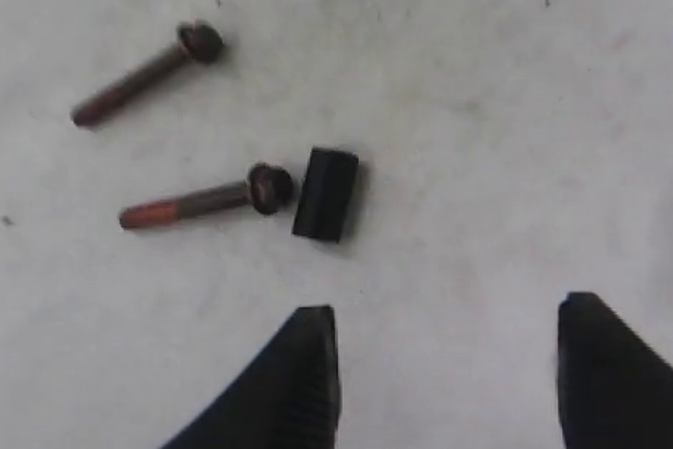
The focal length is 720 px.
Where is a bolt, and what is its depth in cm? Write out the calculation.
Pixel: (199, 43)
Edge pixels: (77, 107), (217, 32)
Size in pixels = √((217 − 77)² + (107 − 32)²) = 159 px
Real size ≈ 5.7 cm
Depth = focal length × real size / size in pixels = 720 × 5.7 / 159 = 25.8 cm
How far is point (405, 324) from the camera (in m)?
0.218
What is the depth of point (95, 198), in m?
0.249
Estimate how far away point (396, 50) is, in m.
0.231
